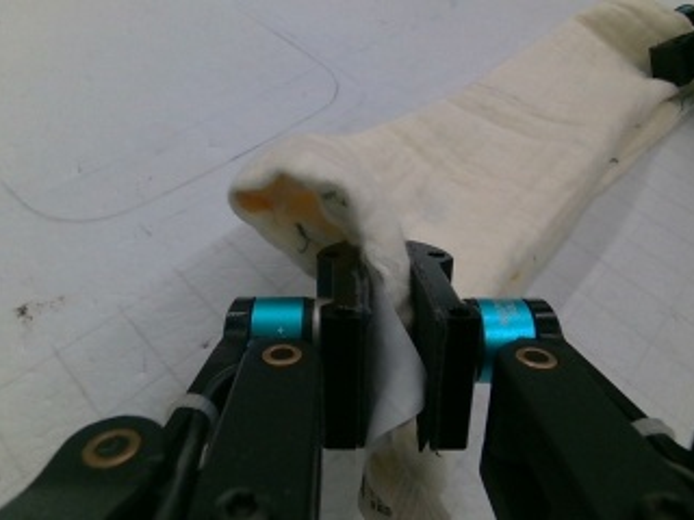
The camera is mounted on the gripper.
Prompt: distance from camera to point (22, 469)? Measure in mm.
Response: From the viewpoint of this photo, point (22, 469) is 106 millimetres away.

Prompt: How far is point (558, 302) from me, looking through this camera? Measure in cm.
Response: The distance from the camera to point (558, 302) is 16.0 centimetres.

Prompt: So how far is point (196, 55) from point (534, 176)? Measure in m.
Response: Between point (196, 55) and point (534, 176), the distance is 0.161 metres.

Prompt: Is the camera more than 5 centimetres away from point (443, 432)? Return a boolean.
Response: True

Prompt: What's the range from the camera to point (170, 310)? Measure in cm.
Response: Looking through the camera, point (170, 310) is about 13.6 centimetres away.

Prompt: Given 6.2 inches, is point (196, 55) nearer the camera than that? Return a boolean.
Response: False

